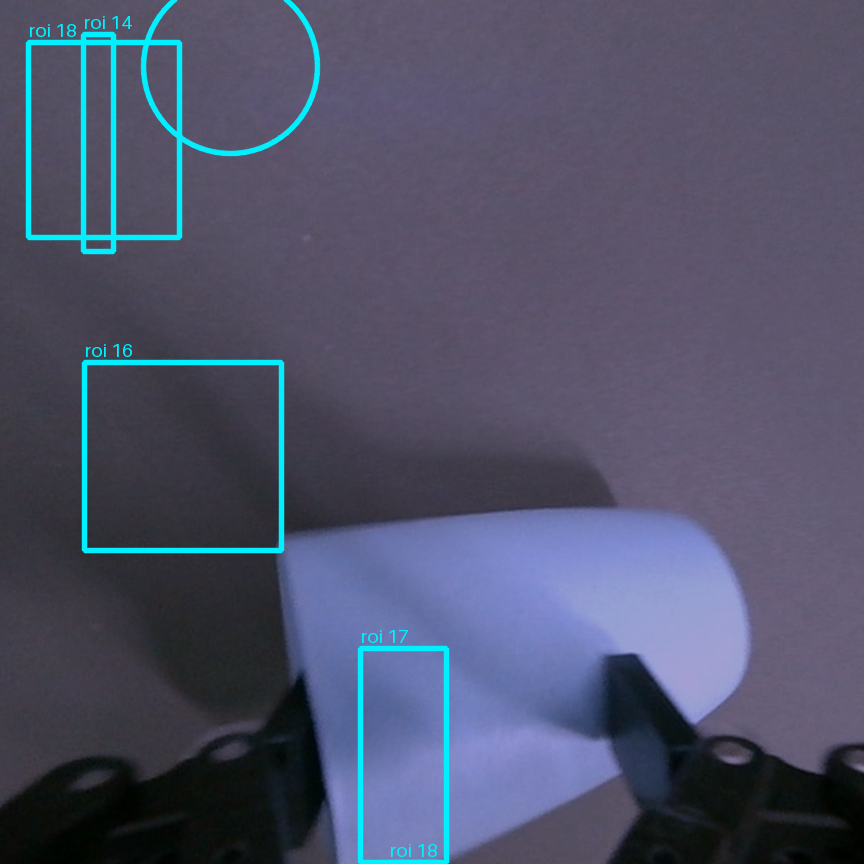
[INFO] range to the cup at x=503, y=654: 13.7 cm
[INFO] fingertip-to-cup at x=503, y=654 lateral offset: 0.6 cm right
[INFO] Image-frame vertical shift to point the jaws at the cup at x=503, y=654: Up
